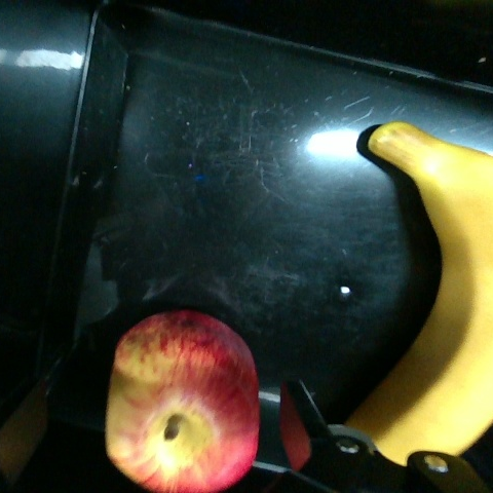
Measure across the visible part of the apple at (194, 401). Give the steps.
Physical size ≈ 5.9 cm
Opposite edges: (107, 401), (259, 401)
Apparent size = 259 - 107 = 152 px
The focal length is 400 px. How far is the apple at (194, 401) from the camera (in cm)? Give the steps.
Depth = focal length * physical size / apparent size = 400 * 5.9 / 152 = 15.5 cm
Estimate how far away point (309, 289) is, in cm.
20.0
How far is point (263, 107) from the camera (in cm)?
18.3
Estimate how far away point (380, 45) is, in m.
0.162
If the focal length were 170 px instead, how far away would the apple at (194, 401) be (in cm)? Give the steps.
Depth = focal length * physical size / apparent size = 170 * 5.9 / 152 = 6.6 cm
